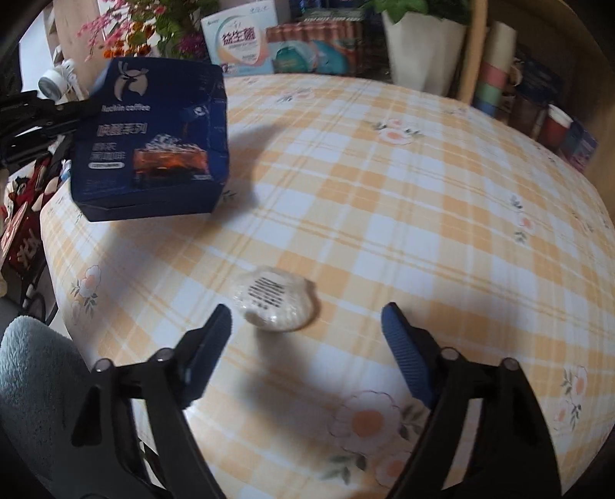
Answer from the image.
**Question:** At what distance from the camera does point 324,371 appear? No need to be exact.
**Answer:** about 0.12 metres

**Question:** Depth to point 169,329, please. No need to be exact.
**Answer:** about 0.14 metres

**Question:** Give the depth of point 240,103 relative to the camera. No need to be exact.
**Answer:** about 0.33 metres

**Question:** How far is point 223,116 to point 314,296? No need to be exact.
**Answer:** about 0.18 metres

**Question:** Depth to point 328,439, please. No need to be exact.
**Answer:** about 0.10 metres

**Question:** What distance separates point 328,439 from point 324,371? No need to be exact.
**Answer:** about 0.04 metres

